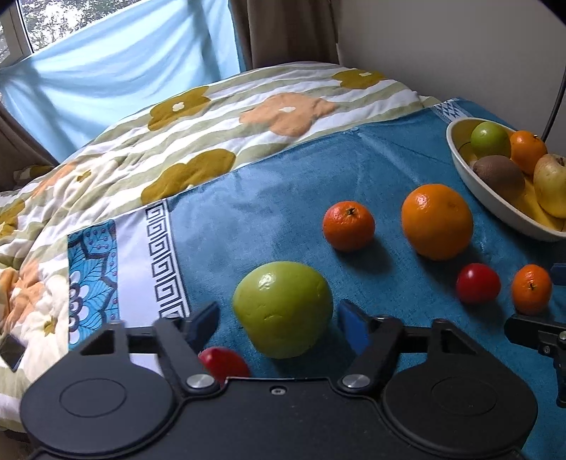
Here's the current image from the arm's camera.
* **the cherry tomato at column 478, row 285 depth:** 135 mm.
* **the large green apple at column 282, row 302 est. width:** 47 mm.
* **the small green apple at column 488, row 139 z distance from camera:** 198 mm.
